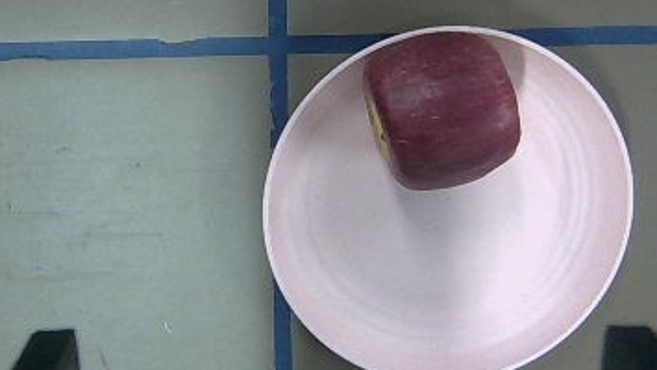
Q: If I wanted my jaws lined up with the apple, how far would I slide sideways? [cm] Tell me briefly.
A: Just about 5.9 centimeters right.
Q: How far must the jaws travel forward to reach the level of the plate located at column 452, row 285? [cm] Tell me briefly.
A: 32.0 centimeters forward.
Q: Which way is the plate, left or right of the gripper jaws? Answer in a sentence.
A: Pretty sure it's right.
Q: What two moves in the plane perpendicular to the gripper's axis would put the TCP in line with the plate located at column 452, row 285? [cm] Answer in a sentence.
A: The gripper should go 8.2 centimeters right and 11.2 centimeters down.
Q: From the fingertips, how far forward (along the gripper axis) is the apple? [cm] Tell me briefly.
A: About 24.2 centimeters.
